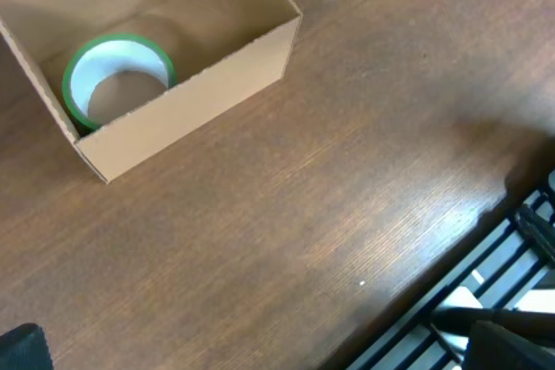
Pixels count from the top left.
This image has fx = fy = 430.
How should the gripper move laterally to line up with the box at (x=204, y=3): to the right or to the left? left
Which way across the photo must the box at (x=204, y=3) be dragged so that it reaches the green tape roll? Answer right or left. left
